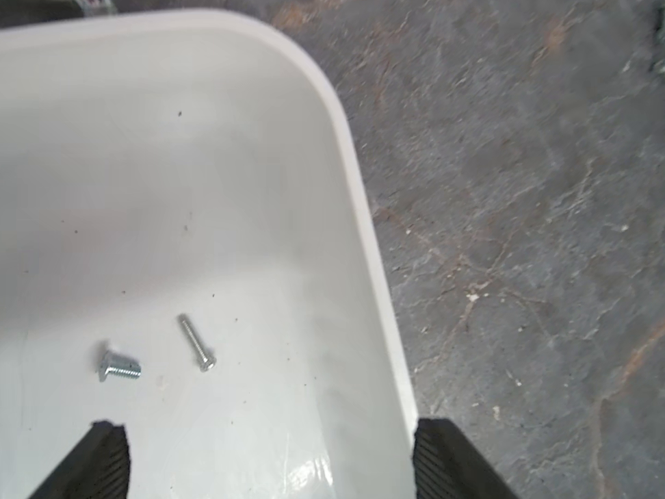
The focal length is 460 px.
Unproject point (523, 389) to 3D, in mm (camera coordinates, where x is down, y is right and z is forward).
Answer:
(65, 95, 265)

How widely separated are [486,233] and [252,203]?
0.424 ft

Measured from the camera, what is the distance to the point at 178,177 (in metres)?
0.197

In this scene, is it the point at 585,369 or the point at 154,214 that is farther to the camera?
the point at 585,369

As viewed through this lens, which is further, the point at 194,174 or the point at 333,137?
the point at 194,174

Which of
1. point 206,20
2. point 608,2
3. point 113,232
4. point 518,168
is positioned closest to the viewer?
point 206,20

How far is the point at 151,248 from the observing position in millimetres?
193

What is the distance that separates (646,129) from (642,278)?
0.086 m

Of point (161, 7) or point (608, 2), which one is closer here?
point (161, 7)

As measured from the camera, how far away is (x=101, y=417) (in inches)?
7.29

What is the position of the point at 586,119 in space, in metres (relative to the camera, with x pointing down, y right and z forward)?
(-0.074, 0.147, 0.290)

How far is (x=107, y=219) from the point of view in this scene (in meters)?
0.186

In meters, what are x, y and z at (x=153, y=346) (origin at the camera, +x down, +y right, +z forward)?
(0.038, -0.077, 0.193)

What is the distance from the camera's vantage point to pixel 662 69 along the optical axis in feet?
1.016

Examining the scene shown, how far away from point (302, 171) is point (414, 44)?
0.112 metres

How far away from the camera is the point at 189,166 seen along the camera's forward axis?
199mm

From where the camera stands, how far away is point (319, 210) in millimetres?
182

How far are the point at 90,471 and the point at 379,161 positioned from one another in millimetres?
190

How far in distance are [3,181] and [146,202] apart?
0.191ft

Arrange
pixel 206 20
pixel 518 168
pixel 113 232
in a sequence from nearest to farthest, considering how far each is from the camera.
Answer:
1. pixel 206 20
2. pixel 113 232
3. pixel 518 168

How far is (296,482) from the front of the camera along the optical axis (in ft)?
0.707

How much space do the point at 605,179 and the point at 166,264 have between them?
254 millimetres

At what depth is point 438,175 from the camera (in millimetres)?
251
